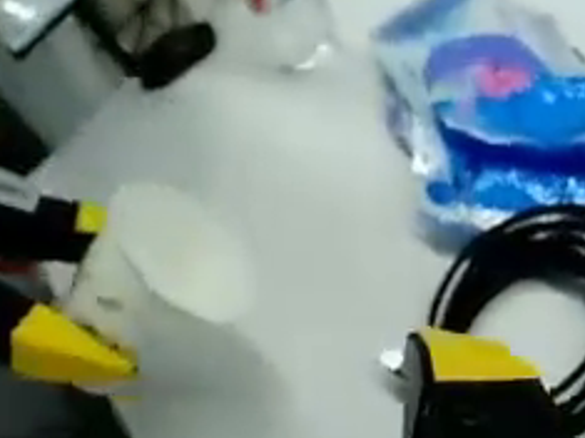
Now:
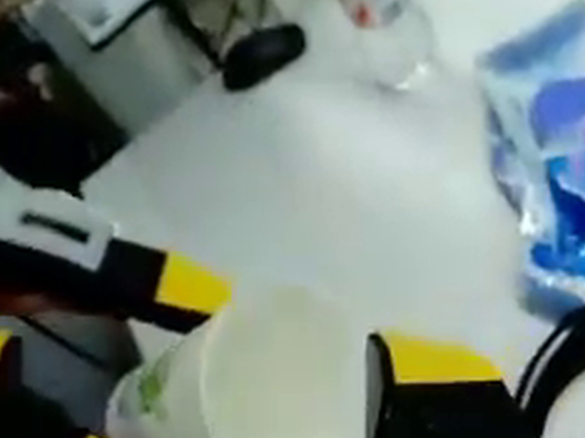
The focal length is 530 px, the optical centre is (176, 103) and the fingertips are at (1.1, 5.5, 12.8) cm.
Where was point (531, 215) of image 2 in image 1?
[422, 156]
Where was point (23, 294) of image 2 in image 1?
out of view
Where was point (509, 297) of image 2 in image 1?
[411, 236]
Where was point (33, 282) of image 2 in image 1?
out of view
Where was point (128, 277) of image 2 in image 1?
[55, 218]
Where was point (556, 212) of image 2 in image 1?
[447, 151]
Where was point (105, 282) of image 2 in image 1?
[39, 222]
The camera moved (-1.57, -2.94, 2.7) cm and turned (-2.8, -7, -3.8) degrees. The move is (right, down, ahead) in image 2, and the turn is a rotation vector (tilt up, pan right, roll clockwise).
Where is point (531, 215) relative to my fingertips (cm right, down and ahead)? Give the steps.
Match in image 1: (422, 156)
Lens distortion: too large to triangulate
Depth ≈ 21.3 cm
Right of the camera ≈ 17.4 cm
Down from the camera ≈ 5.5 cm
Offset = (right, down, depth) - fingertips = (17.4, 5.5, 21.3) - (1.1, 5.5, 12.8) = (16.3, 0.0, 8.5) cm
Between the fingers? no
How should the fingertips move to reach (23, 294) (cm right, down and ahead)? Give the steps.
Match in image 1: out of view, so can't triangulate
Depth ≈ 19.0 cm
Right of the camera ≈ -5.9 cm
Down from the camera ≈ 7.4 cm
Offset = (right, down, depth) - fingertips = (-5.9, 7.4, 19.0) - (1.1, 5.5, 12.8) = (-7.0, 1.9, 6.2) cm
Between the fingers? no
